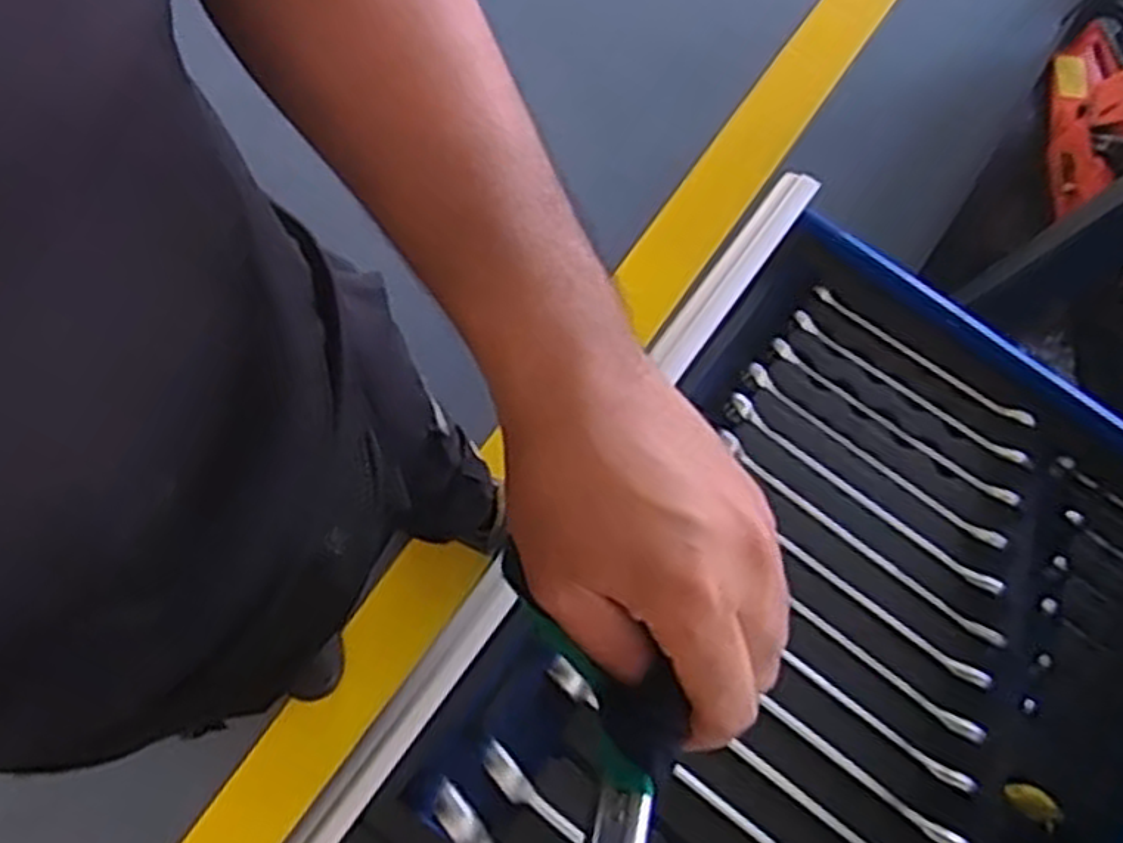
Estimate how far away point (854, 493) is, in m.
0.56
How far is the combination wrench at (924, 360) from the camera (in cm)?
59.4
